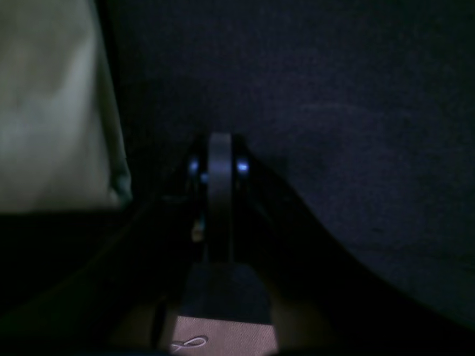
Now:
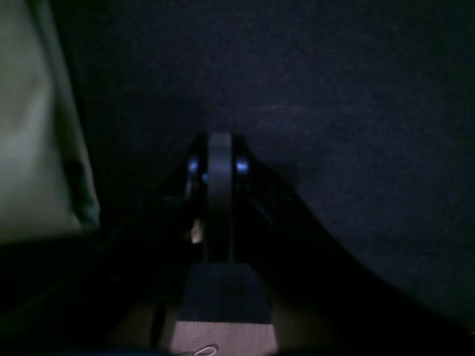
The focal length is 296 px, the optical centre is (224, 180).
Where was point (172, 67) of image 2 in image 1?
[204, 54]
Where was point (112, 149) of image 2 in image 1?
[136, 131]
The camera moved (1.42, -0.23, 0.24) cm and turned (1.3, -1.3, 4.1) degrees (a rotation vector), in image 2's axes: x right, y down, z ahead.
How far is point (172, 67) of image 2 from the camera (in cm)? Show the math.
Match in image 1: (204, 54)
Lens distortion: small
Corrected for the turn = (204, 54) rotated by (-1.3, 1.3, -4.1) degrees = (202, 64)
Parallax in x = 202 − 172 = 30 px
Pixels from centre = 202 − 224 = -22 px
Depth = (focal length × move right − pixels from centre × move ahead) / parallax = (296 × 1.42 − (-22) × 0.24) / 30 = (420.32 − (-5.28)) / 30 = 425.6 / 30 = 14.2 cm
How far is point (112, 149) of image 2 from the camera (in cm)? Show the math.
Match in image 1: (136, 131)
Lens distortion: small
Corrected for the turn = (136, 131) rotated by (-1.3, 1.3, -4.1) degrees = (141, 144)
Parallax in x = 141 − 112 = 29 px
Pixels from centre = 141 − 224 = -83 px
Depth = (focal length × move right − pixels from centre × move ahead) / parallax = (296 × 1.42 − (-83) × 0.24) / 29 = (420.32 − (-19.92)) / 29 = 440.24 / 29 = 15.2 cm
